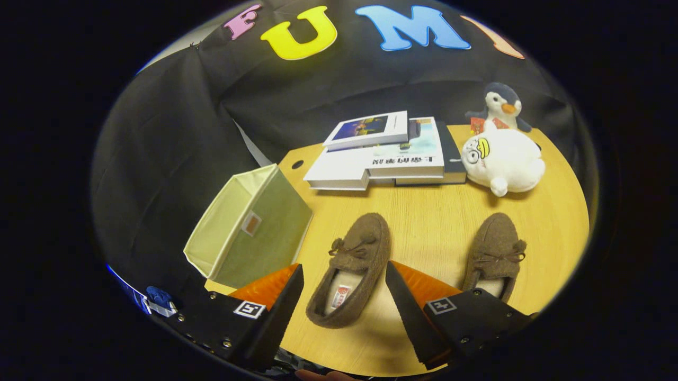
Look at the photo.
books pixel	(x=386, y=153)
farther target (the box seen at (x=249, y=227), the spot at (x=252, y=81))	The spot at (x=252, y=81)
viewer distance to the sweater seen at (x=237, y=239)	Not in this picture
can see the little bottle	No
